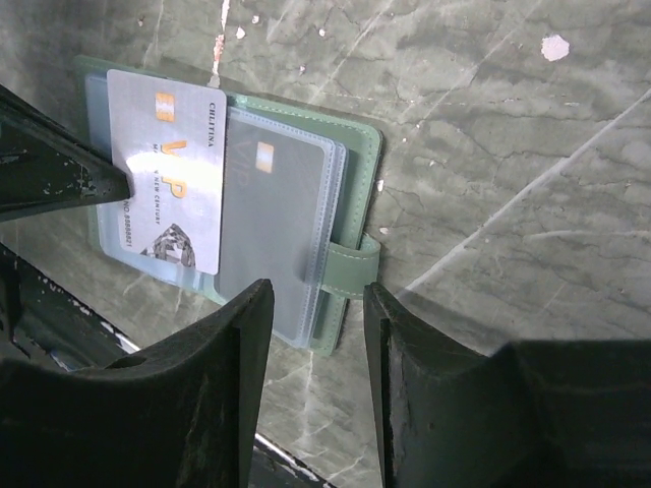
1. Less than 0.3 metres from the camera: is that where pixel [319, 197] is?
Yes.
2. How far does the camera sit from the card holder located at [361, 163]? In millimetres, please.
146 millimetres, roughly.
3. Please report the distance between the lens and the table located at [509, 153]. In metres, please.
I'd say 0.129 metres.
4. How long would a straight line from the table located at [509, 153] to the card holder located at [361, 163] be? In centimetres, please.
The distance is about 5.0 centimetres.
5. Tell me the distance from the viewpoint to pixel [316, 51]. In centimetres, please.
The depth is 14.5 centimetres.
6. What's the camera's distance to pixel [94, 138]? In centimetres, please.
Somewhere near 19.2 centimetres.
